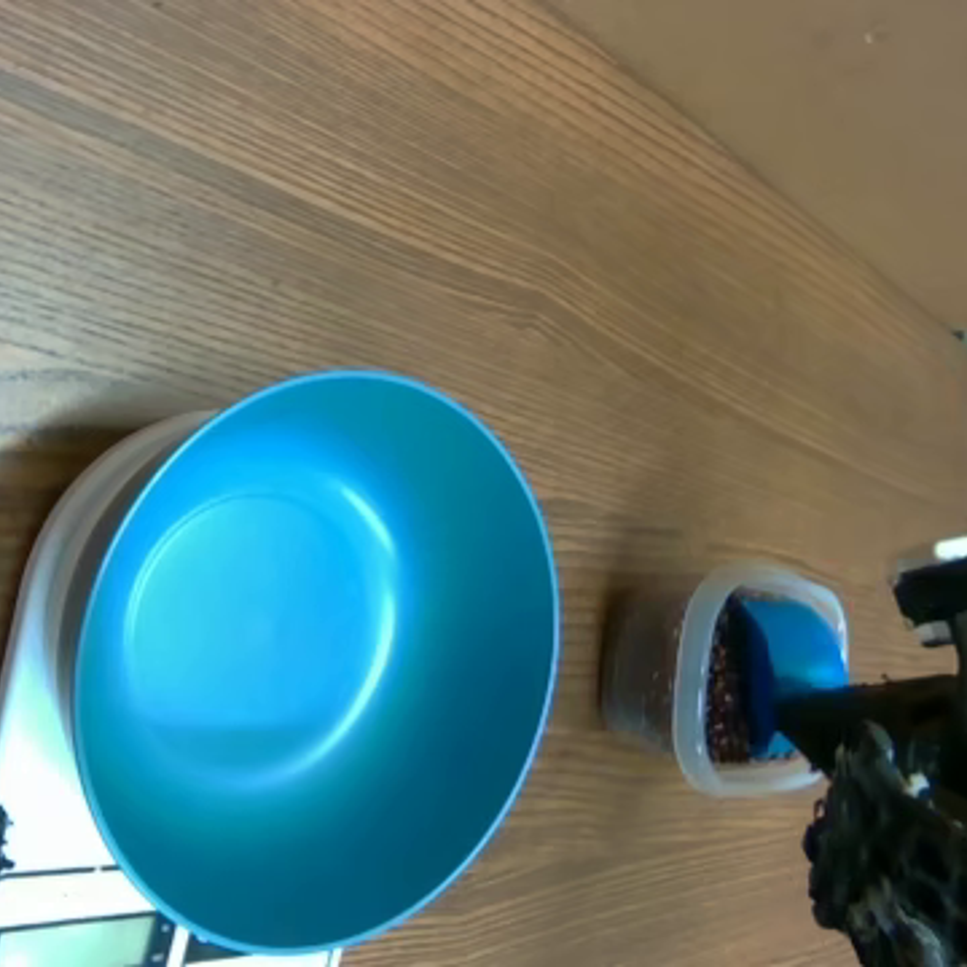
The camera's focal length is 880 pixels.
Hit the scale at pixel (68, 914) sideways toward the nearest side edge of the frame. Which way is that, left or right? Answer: Left.
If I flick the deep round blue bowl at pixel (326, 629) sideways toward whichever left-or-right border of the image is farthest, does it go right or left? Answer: Right.
